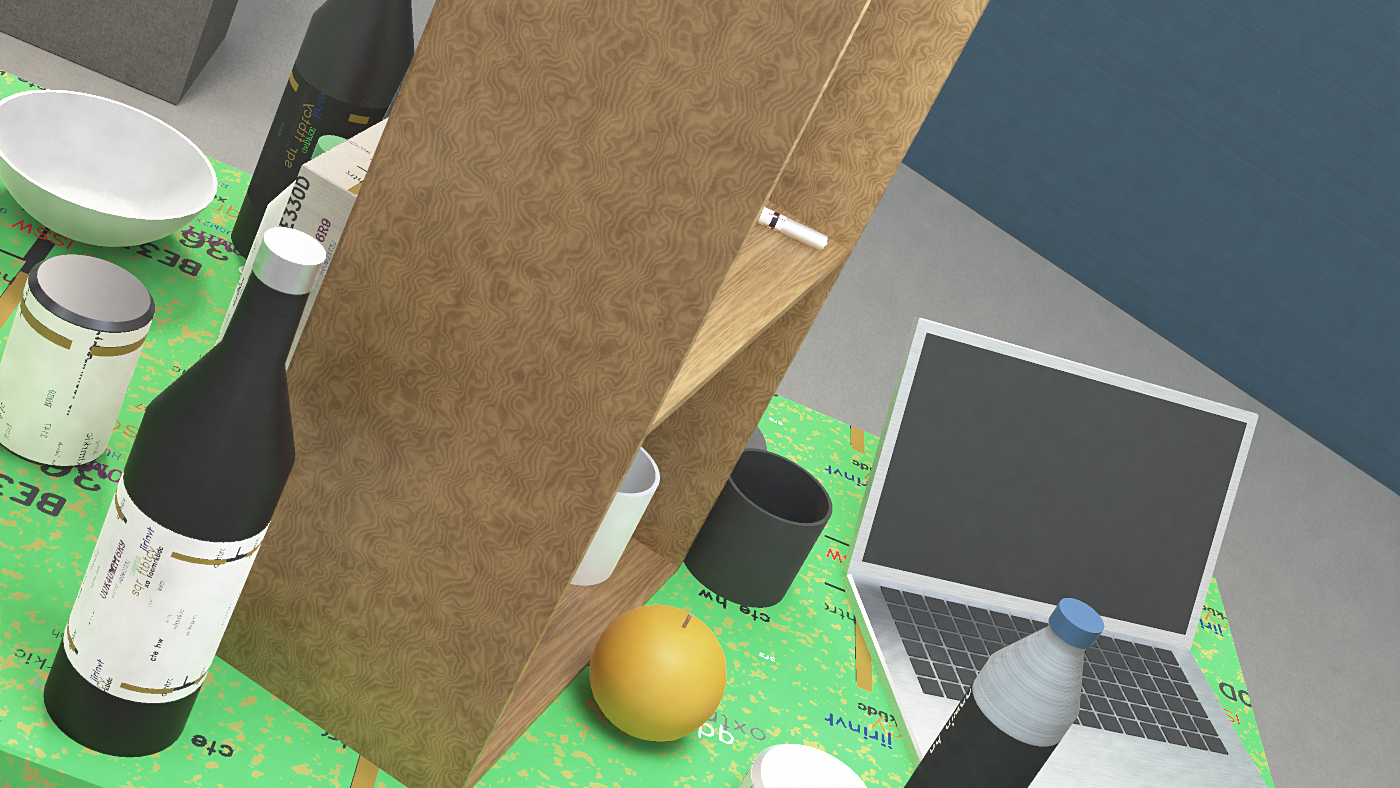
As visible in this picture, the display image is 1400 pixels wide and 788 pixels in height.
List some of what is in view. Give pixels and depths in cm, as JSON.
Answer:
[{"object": "battery", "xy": [793, 229], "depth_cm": 127.9}, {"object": "bowl", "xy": [100, 168], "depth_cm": 152.6}]

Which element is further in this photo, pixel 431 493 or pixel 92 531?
pixel 92 531

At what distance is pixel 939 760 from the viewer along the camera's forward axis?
4.188ft

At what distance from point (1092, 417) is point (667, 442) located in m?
0.358

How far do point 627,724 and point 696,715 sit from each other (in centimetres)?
4.2

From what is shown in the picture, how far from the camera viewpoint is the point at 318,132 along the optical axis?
4.838 ft

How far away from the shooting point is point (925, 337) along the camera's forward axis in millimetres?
1509

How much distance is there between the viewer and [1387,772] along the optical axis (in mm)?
3481

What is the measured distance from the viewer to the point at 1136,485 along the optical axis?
1.595 m

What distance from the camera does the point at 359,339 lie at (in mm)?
1071

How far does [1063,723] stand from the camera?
124.0cm

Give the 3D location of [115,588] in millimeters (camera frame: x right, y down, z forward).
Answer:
(-290, 96, 1037)

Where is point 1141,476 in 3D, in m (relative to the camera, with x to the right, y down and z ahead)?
(0.337, 0.063, 1.596)

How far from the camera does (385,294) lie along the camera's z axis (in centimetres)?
105.5

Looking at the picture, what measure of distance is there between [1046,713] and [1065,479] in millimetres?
367

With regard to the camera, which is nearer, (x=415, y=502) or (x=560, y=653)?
(x=415, y=502)

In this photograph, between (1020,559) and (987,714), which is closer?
(987,714)

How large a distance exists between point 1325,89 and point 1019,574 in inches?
119.46
